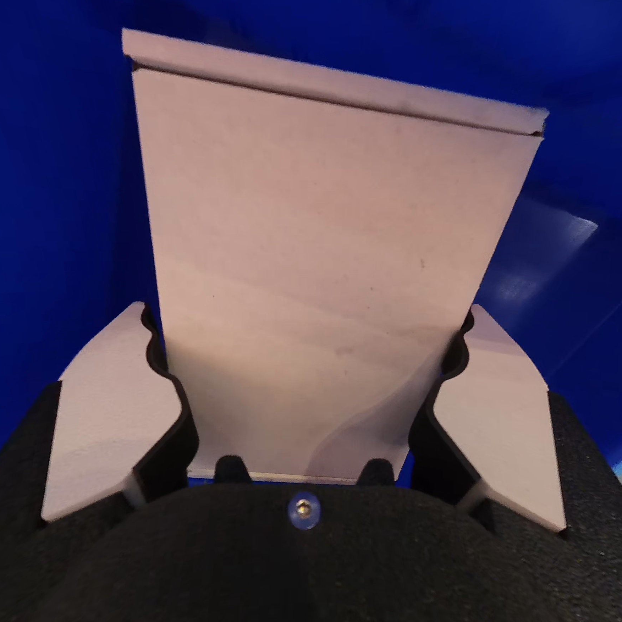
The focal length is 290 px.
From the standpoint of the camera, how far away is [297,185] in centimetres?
7.5

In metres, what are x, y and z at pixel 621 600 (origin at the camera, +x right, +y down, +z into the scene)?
(0.047, 0.044, 0.044)

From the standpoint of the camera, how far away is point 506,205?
0.258 ft

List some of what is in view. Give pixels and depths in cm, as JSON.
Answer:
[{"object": "blue bin", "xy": [41, 153], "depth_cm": 8.7}, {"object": "shut white mailer box", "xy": [310, 245], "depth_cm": 8.4}]

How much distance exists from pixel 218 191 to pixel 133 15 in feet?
0.28

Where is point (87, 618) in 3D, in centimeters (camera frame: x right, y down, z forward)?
(-3.0, 4.1, 3.8)

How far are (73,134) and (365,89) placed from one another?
98 mm

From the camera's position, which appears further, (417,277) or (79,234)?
(79,234)

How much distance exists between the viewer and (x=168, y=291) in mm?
90

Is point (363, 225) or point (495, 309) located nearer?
point (363, 225)

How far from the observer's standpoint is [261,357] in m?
0.10

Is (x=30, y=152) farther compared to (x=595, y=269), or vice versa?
(x=595, y=269)

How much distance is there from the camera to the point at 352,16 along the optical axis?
74mm

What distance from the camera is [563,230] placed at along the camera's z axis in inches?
5.58

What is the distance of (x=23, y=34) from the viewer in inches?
2.81

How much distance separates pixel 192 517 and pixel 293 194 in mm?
73

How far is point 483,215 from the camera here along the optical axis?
3.15 inches

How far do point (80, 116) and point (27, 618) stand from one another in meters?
0.13
